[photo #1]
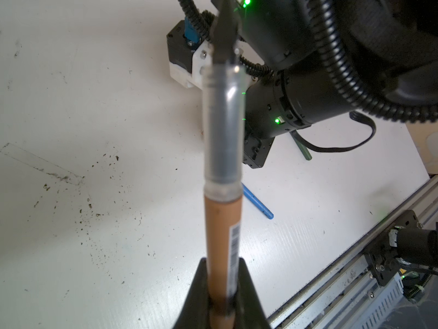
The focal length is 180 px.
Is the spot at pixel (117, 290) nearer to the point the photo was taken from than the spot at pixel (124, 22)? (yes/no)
Yes
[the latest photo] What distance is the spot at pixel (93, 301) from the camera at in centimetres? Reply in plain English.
Somewhere near 21.0 centimetres.
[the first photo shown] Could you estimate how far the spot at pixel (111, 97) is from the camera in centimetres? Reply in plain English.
The spot at pixel (111, 97) sits about 26.1 centimetres away.
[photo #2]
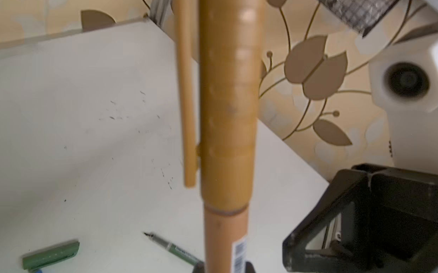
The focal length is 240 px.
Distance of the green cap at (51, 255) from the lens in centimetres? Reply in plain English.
The depth is 29.2 centimetres.
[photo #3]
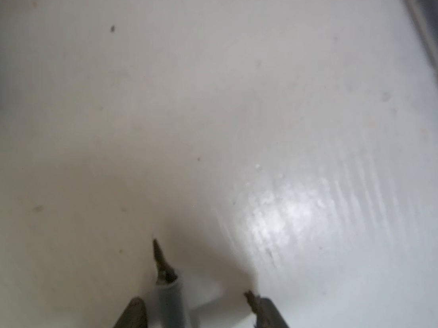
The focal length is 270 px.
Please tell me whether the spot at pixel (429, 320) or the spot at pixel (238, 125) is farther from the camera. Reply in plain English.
It's the spot at pixel (429, 320).
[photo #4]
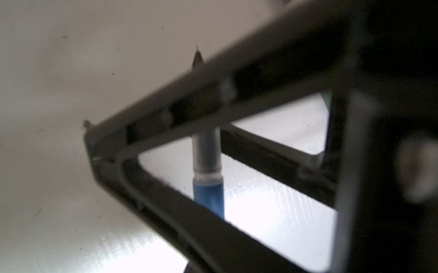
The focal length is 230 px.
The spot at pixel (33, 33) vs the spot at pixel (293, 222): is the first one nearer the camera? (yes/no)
Yes
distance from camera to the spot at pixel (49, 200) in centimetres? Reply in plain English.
12.5 centimetres or so.
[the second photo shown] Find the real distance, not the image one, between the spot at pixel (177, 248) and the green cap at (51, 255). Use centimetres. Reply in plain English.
The distance is about 16.1 centimetres.
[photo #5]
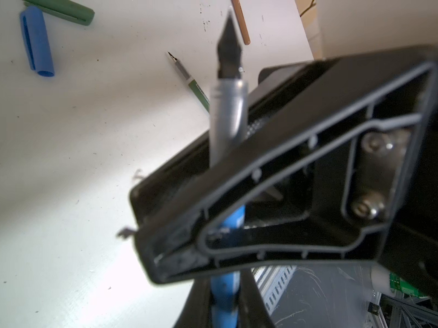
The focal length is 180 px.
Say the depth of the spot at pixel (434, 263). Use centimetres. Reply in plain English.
Depth: 5.4 centimetres.
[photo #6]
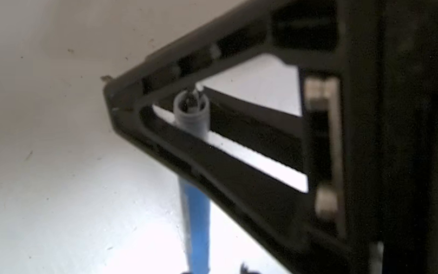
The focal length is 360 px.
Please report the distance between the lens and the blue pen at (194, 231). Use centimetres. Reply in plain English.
It's roughly 18.2 centimetres from the lens.
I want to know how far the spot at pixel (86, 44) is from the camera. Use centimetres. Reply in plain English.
Approximately 16.7 centimetres.
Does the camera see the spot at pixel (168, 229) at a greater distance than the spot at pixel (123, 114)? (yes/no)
Yes
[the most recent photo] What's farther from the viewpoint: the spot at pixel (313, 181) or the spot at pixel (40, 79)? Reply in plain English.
The spot at pixel (40, 79).
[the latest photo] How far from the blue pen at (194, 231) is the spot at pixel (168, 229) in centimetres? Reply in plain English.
Approximately 1.4 centimetres.
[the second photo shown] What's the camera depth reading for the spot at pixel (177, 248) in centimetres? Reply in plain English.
Maybe 36.3 centimetres.
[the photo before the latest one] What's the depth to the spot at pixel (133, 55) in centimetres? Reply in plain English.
About 23.3 centimetres from the camera.
